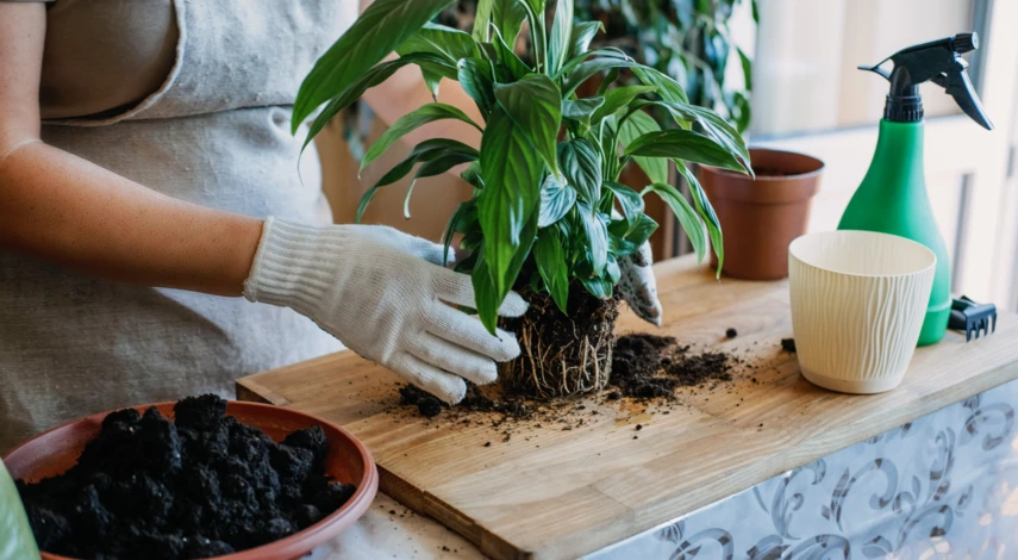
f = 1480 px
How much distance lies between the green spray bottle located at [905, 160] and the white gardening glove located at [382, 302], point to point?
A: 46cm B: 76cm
A: 46cm
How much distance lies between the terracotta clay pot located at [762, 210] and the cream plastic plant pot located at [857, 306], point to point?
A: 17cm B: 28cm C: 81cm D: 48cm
B: 28cm
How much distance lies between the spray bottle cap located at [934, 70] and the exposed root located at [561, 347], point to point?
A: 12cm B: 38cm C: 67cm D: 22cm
B: 38cm
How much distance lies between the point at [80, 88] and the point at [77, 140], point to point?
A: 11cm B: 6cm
B: 6cm
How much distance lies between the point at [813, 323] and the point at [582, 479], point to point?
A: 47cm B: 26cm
B: 26cm
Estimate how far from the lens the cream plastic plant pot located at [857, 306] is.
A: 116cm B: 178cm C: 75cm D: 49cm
A: 116cm
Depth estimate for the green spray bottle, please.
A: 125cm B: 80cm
A: 125cm
